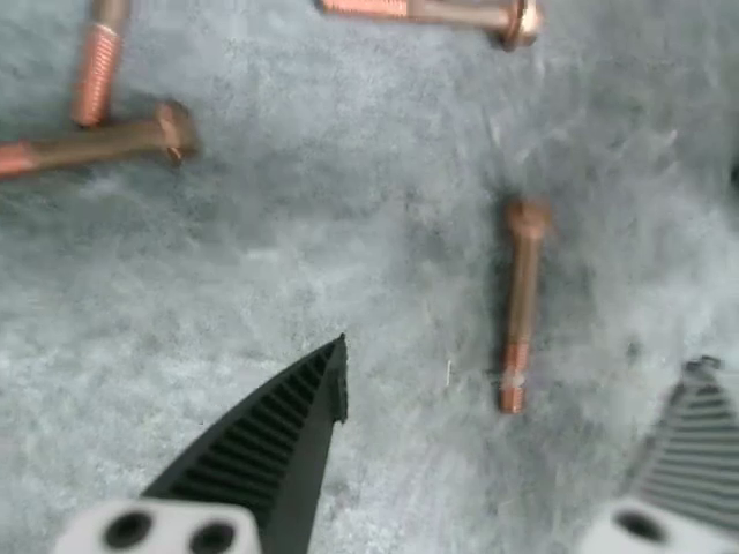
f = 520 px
Seen from the camera, the copper bolt located at column 519, row 302 lies at a depth of 19 cm.
Judging by eye, pixel column 120, row 478 is 17 cm from the camera.
The z-distance from the camera to pixel column 356, row 300 is 18 cm.
Comparing how far pixel column 627, row 81 and pixel column 114, row 427 are from the camera, the nearer is pixel column 114, row 427.
Measured from the camera, the farther of pixel column 101, row 128 and pixel column 692, row 66 is pixel column 692, row 66.
